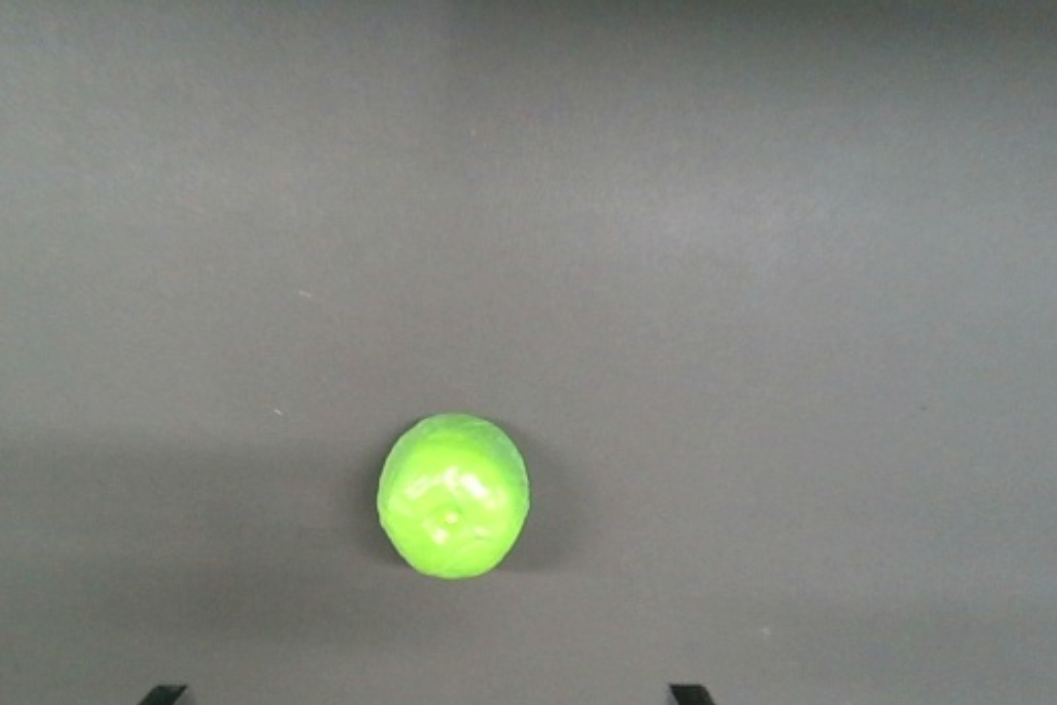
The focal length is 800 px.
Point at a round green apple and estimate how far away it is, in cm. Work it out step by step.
Pixel: (452, 495)
Opposite edges: (427, 576), (479, 419)
Size in pixels = √((479 − 427)² + (576 − 419)²) = 165 px
Physical size ≈ 7.5 cm
Distance = focal length × physical size / size in pixels = 800 × 7.5 / 165 = 36.4 cm
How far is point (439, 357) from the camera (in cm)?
41.6
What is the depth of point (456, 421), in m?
0.376
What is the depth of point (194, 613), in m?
0.441
